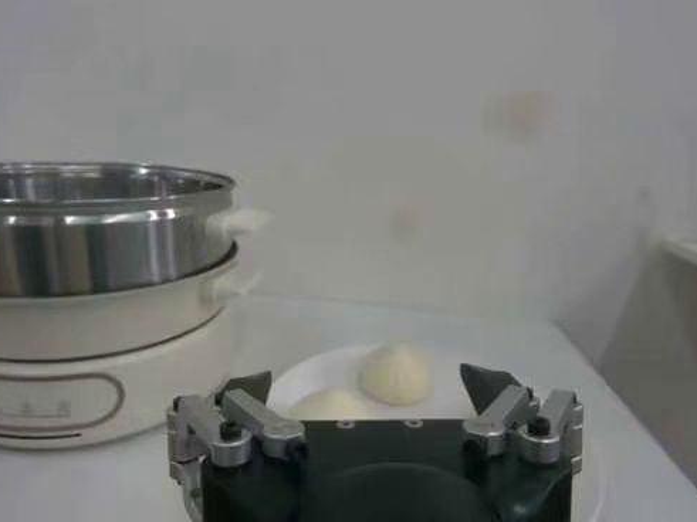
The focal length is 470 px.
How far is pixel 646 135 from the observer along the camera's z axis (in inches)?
27.05

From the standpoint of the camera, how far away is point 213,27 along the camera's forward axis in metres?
0.69

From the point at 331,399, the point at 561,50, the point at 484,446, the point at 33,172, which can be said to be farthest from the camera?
the point at 561,50

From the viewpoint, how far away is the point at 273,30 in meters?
0.69

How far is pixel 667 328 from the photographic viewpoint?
763 millimetres

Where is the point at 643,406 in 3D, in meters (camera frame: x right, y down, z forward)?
(0.512, 0.252, 0.800)

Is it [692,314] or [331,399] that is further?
[692,314]

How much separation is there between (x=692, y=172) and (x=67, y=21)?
3.179 ft

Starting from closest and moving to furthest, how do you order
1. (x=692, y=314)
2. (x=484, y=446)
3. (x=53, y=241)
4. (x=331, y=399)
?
(x=484, y=446) < (x=53, y=241) < (x=331, y=399) < (x=692, y=314)

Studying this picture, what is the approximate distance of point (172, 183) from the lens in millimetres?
594

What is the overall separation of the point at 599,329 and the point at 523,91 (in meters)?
0.41

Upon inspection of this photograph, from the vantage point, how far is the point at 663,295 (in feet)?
2.46

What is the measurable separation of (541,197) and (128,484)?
652 mm

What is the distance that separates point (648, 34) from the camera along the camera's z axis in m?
0.65

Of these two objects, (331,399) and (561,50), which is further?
(561,50)

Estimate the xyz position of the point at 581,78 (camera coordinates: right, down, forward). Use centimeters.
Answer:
(33.5, -26.2, 67.3)

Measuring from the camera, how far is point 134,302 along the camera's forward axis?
39.0cm

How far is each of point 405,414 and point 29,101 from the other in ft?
2.46

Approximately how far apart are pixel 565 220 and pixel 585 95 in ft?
0.60

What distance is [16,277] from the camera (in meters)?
0.35

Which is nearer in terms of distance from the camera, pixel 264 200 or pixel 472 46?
pixel 472 46

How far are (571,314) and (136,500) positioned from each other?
677 mm

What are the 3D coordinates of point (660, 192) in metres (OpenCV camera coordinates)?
(0.474, -0.104, 0.707)
